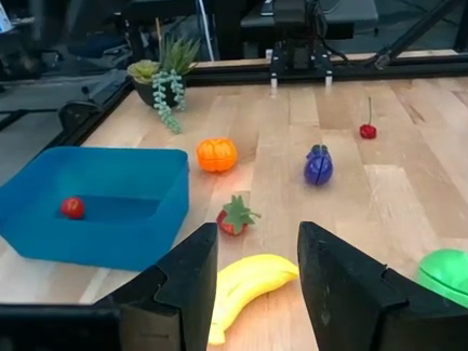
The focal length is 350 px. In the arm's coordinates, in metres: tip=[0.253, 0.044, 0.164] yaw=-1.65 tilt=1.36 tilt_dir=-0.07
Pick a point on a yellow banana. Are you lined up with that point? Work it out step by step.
Yellow banana: pixel (251, 282)
Going straight down, the gripper lands: below the image
Offset right in the image ≈ -0.005 m
Offset up in the image ≈ 0.108 m
Image right, in the arm's axes = (cos(yaw), sin(yaw)) = (cos(-1.65), sin(-1.65)) = (-0.079, -0.997)
Image up, in the arm's axes = (-sin(yaw), cos(yaw)) = (0.997, -0.079)
Move = offset right × image right + offset up × image up = -0.005 × (-0.079, -0.997) + 0.108 × (0.997, -0.079) = (0.108, -0.004) m
New position = tip + move = (0.253, 0.044) + (0.108, -0.004) = (0.361, 0.040) m
Length of the move = √(0.108² + (-0.004)²) = 0.108 m
Lined up (within 0.02 m)? 0.108 ≥ 0.02, so no
